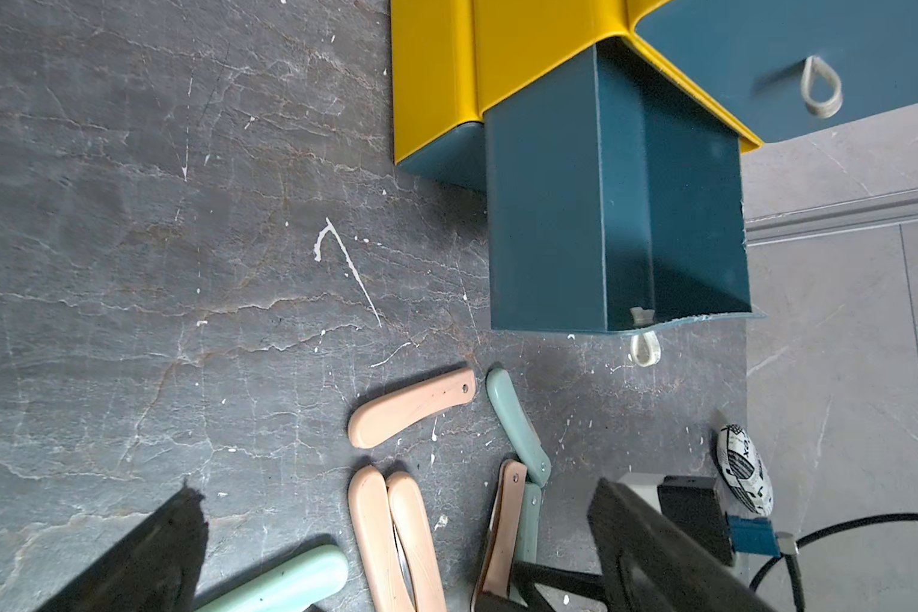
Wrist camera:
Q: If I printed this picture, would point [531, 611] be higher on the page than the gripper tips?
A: No.
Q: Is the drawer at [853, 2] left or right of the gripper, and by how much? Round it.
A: Estimate: 0.16 m right.
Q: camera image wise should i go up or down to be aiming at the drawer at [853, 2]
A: In the picture, up.
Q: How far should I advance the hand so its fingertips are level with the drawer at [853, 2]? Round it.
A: Roughly 0.10 m ahead of the tips.
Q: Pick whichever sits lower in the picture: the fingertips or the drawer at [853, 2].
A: The fingertips are lower in the picture.
